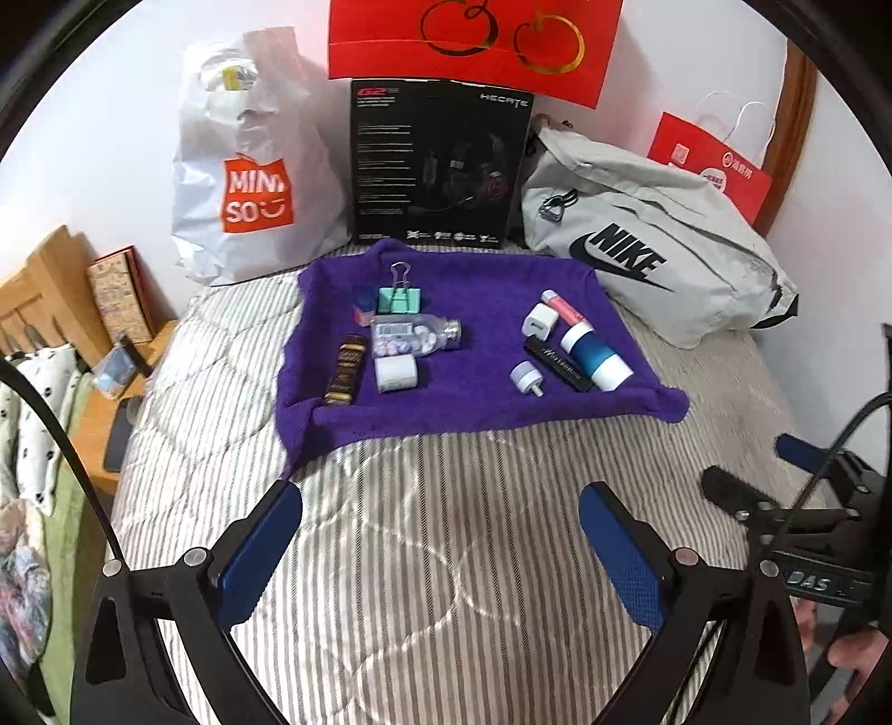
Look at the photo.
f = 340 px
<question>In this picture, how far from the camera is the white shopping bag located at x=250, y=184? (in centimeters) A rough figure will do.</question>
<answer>26 centimeters.</answer>
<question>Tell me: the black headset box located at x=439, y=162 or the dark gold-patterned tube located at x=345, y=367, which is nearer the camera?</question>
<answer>The dark gold-patterned tube.</answer>
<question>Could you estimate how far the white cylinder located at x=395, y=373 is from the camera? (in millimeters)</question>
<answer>277 millimeters.</answer>
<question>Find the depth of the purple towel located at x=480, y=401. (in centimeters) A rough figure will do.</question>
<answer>26 centimeters.</answer>
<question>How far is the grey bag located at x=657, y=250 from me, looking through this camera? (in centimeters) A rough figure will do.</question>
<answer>32 centimeters.</answer>
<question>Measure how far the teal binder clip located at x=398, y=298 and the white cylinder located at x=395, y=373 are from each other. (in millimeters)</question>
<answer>105 millimeters.</answer>
